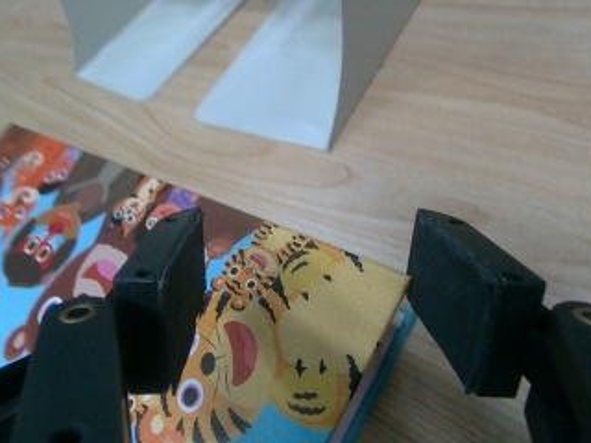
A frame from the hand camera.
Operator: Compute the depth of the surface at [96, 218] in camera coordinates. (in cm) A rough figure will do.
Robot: roughly 18 cm
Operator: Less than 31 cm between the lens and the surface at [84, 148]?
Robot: yes
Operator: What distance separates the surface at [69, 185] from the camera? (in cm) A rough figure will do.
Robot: roughly 20 cm
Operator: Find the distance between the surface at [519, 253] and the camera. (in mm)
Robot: roughly 130 mm
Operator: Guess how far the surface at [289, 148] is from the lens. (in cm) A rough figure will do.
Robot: roughly 18 cm
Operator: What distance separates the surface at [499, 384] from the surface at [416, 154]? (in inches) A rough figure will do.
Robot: roughly 4 in
